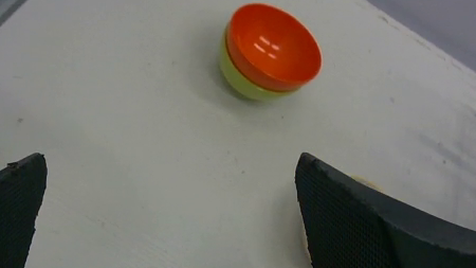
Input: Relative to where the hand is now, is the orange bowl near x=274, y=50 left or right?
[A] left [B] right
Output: B
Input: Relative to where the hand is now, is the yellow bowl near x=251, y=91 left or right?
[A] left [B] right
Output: B
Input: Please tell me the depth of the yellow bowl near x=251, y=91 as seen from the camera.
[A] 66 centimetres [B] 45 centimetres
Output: B
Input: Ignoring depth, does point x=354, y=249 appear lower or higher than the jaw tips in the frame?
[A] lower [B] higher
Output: A
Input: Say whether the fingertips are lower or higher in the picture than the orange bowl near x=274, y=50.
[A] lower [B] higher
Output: A
